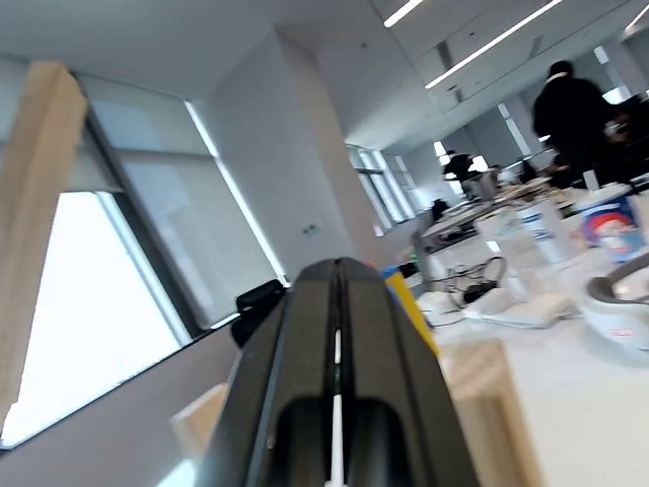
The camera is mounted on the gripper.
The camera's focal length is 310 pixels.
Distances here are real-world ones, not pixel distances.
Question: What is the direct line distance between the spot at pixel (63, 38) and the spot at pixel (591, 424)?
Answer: approx. 293.3 centimeters

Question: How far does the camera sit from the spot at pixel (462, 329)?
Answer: approx. 72.9 centimeters

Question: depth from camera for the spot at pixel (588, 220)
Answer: approx. 64.1 centimeters

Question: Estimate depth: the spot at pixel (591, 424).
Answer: approx. 32.4 centimeters

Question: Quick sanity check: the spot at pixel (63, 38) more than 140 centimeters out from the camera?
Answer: yep

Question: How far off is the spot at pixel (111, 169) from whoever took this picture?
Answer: approx. 215.6 centimeters

